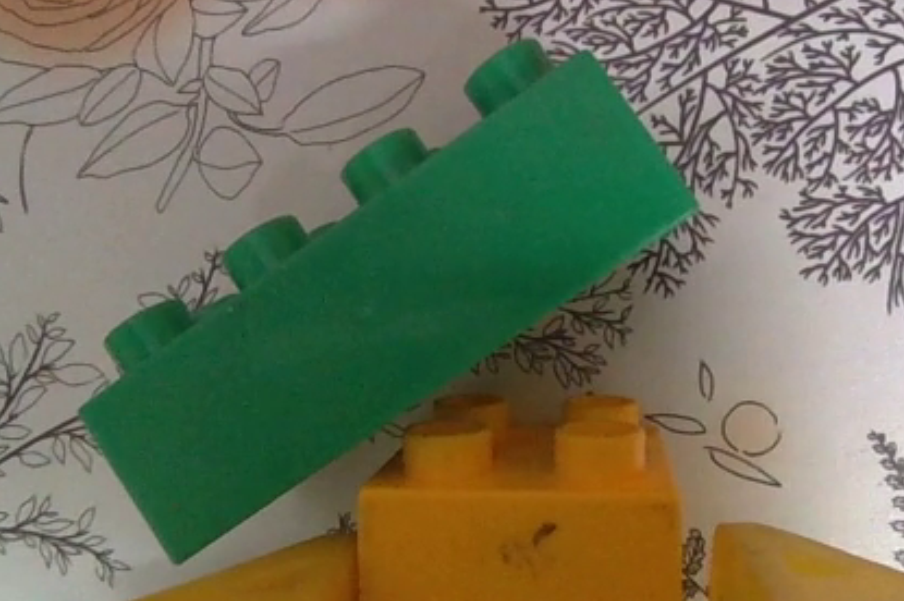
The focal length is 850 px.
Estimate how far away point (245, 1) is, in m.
0.116
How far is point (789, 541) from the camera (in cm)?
8.6
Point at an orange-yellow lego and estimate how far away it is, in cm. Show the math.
Pixel: (517, 578)
Edge pixels: (360, 589), (680, 589)
Span in the image = 680 - 360 = 320 px
Actual span ≈ 3.2 cm
Depth = focal length · actual span / span in the image = 850 · 3.2 / 320 = 8.5 cm
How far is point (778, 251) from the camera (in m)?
0.110
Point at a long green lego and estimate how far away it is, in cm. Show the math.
Pixel: (393, 303)
Edge pixels: (116, 474), (631, 109)
Span in the image = √((631 - 116)² + (474 - 109)²) = 631 px
Actual span ≈ 6.3 cm
Depth = focal length · actual span / span in the image = 850 · 6.3 / 631 = 8.5 cm
